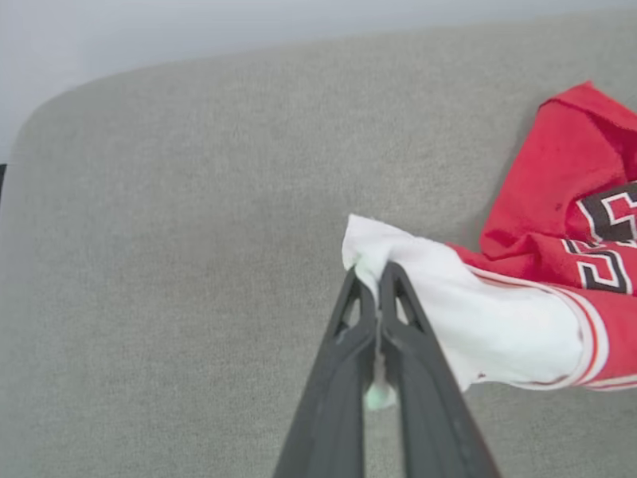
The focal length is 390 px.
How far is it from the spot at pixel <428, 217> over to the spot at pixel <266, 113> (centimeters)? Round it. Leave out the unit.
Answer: 18
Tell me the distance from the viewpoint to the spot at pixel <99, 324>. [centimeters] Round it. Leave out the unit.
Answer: 34
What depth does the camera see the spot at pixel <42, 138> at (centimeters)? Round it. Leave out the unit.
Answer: 41
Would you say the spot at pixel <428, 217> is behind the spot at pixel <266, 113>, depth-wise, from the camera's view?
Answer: no
